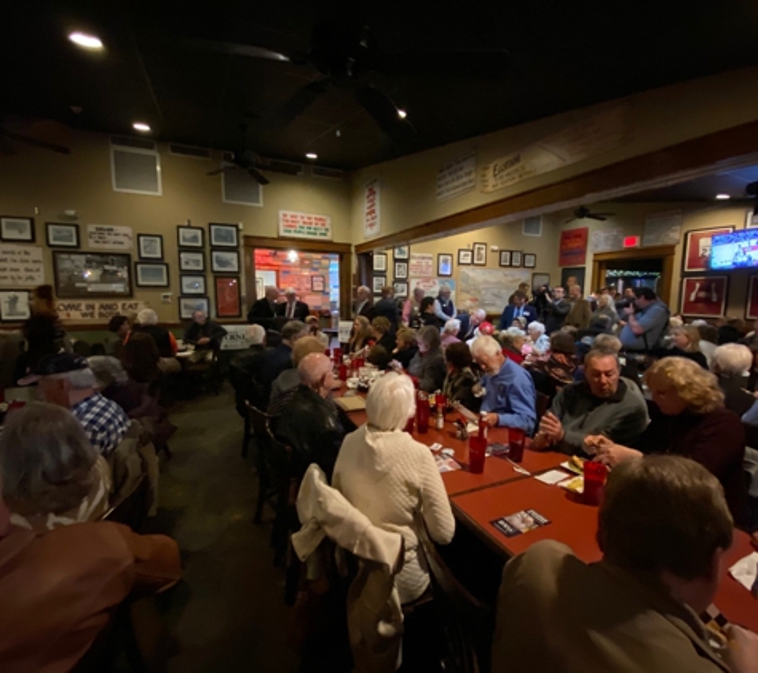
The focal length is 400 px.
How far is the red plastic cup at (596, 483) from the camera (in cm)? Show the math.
Edge pixels: (596, 460), (594, 505)
Physical span ≈ 17.3 cm
Span in pixels = √((596 - 594)² + (505 - 460)²) = 45 px
Depth = focal length × physical span / span in pixels = 400 × 17.3 / 45 = 153.8 cm
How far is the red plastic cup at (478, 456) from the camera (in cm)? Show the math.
Edge pixels: (477, 434), (477, 474)
Physical span ≈ 17.8 cm
Span in pixels = 474 - 434 = 40 px
Depth = focal length × physical span / span in pixels = 400 × 17.8 / 40 = 178.0 cm
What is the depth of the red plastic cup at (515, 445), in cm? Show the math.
Edge pixels: (517, 428), (517, 463)
Physical span ≈ 16.6 cm
Span in pixels = 463 - 428 = 35 px
Depth = focal length × physical span / span in pixels = 400 × 16.6 / 35 = 189.7 cm
